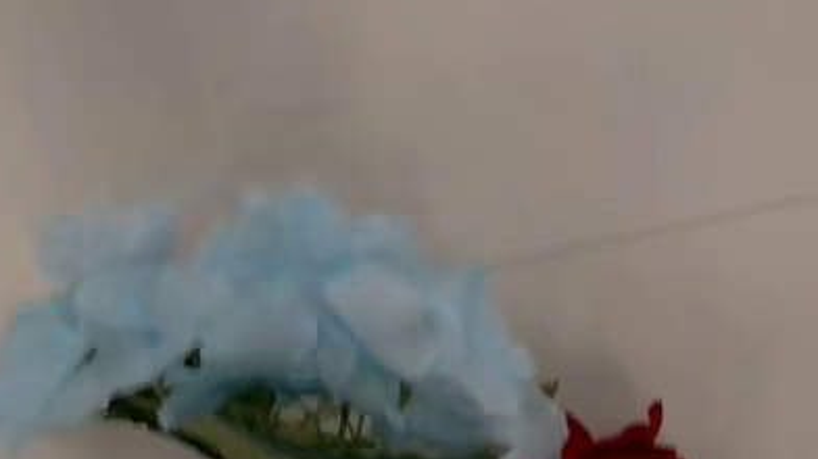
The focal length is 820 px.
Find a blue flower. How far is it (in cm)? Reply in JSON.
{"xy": [305, 295], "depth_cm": 21.8}
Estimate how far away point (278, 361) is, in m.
0.205
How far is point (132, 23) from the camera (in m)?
0.370
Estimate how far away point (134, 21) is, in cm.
37.0
